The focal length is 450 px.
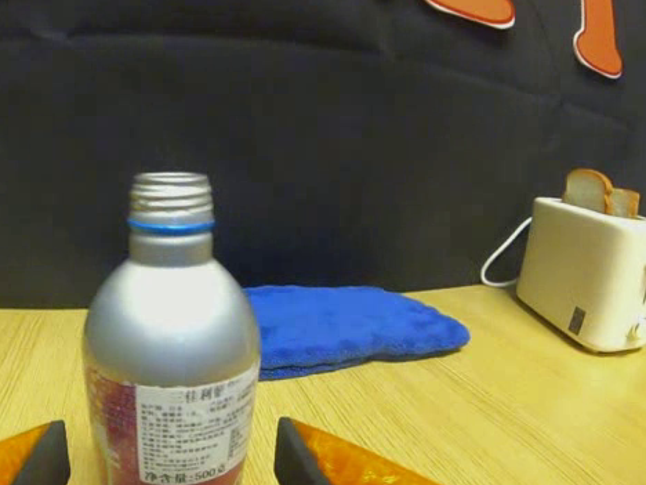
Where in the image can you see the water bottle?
(171, 390)

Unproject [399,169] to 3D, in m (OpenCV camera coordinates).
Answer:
(0.082, -0.083, 0.447)

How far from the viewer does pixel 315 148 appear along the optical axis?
39.6 centimetres

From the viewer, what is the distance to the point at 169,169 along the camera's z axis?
34.9 cm

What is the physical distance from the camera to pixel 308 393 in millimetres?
294

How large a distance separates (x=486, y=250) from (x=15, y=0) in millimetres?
611

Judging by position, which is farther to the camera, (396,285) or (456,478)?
(396,285)

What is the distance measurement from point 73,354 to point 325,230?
0.866 ft

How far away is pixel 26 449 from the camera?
99mm

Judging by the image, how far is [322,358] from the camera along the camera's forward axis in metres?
0.318

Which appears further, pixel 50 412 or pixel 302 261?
pixel 302 261

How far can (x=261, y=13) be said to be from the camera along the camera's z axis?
329 mm

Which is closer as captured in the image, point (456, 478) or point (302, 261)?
point (456, 478)

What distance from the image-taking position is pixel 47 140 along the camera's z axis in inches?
11.76

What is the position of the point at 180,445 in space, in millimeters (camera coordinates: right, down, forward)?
(-34, 63, 104)

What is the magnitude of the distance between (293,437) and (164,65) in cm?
31.7

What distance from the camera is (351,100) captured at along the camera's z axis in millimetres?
393

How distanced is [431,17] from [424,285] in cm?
34.1
